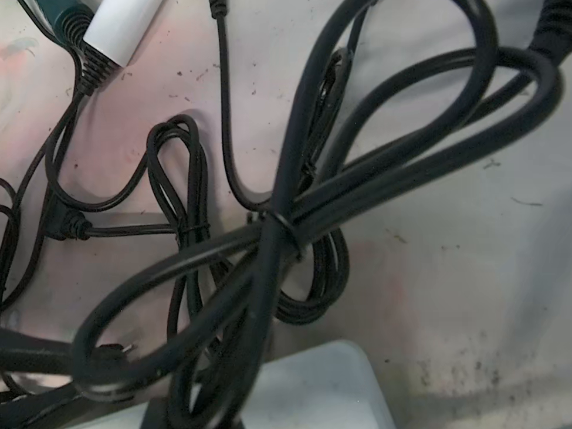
| distance the spot at pixel x=28, y=46 to the spot at pixel x=215, y=101 (mm) | 208 |
| range the spot at pixel x=478, y=372 to the spot at pixel x=1, y=355 (mm) | 170 |
| greater camera distance (the spot at pixel x=478, y=372, the spot at pixel x=215, y=101) | spot at pixel x=215, y=101 |
| the spot at pixel x=145, y=19 camera distance (mm) | 240 |
| the spot at pixel x=1, y=355 distance from lens (mm) | 112 |
| the spot at pixel x=295, y=67 vs the spot at pixel x=28, y=46 nearer | spot at pixel x=295, y=67 |
| point-to-point distance the spot at pixel x=295, y=67–the spot at pixel x=145, y=19 (mm) | 107 |
